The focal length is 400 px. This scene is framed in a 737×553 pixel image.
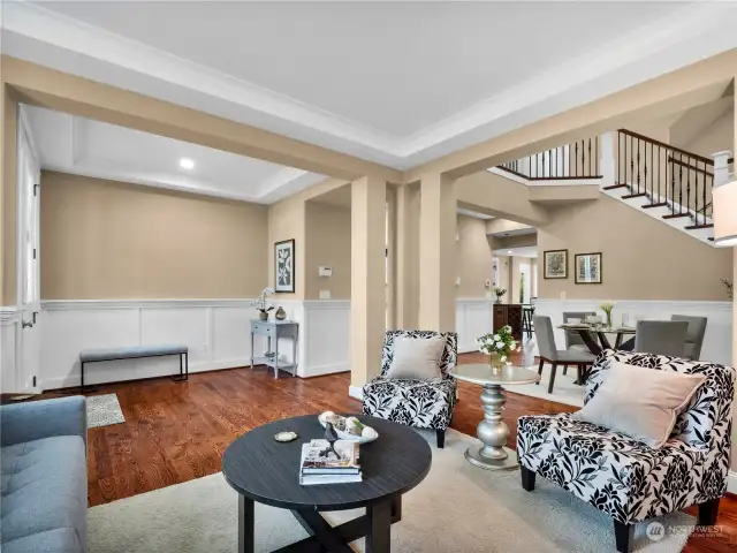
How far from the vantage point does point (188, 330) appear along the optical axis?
18.7 ft

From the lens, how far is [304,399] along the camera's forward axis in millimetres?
4473

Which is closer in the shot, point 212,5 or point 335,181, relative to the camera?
point 212,5

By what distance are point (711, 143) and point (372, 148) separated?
552 centimetres

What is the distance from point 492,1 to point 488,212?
4.18 meters

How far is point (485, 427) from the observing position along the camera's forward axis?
113 inches

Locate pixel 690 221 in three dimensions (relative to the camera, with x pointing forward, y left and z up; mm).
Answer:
(5742, -4631, 787)

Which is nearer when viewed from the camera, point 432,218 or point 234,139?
point 234,139

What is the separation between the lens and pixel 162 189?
5539mm

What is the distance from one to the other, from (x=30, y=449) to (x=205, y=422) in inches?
74.5

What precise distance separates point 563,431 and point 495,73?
2.47 m

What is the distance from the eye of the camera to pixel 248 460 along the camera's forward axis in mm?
1799

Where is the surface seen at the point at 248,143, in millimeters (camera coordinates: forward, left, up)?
(3426, 1033, 1142)

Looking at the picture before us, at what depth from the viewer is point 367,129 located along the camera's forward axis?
3855 millimetres

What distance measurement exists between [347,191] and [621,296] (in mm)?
4679

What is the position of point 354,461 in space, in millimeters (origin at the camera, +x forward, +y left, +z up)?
(1695, 61, -785)

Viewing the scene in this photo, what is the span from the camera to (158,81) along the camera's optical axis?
2.74m

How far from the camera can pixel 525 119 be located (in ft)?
10.8

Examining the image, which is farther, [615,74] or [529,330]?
[529,330]

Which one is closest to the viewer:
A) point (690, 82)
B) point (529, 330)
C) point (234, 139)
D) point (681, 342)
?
point (690, 82)

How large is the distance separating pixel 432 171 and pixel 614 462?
3.20 m

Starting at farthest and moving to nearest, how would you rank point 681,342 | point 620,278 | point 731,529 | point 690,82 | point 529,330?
point 529,330 > point 620,278 > point 681,342 > point 690,82 > point 731,529

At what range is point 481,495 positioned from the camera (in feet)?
7.84
